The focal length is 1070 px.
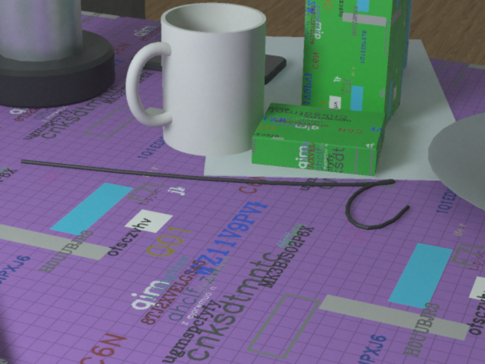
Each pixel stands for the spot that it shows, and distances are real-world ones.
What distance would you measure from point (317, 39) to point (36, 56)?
0.249 m

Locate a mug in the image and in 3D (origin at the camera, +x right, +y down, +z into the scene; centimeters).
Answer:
[206, 78], at (-2.8, -7.9, 82.0)

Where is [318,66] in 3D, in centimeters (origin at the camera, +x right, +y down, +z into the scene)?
(6.3, -9.6, 89.1)

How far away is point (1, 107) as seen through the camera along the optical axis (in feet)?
3.075

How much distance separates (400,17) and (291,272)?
11.69 inches

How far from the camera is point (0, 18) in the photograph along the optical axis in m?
0.937

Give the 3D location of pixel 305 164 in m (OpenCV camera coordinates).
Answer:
(0.048, -0.013, 0.827)

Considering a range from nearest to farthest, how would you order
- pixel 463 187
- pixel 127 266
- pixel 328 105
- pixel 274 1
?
pixel 127 266 < pixel 463 187 < pixel 328 105 < pixel 274 1

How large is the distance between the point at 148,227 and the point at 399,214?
6.98 inches

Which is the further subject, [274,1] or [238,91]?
[274,1]

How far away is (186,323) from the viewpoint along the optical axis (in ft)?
2.077

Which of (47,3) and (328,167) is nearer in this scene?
(328,167)

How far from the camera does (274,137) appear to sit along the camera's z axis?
2.708 feet

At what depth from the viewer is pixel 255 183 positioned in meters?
0.805

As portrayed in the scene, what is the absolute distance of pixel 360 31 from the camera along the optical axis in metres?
0.866

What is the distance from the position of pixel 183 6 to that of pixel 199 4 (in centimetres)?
1.5

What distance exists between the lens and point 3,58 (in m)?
0.947

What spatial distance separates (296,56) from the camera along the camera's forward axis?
42.12 inches
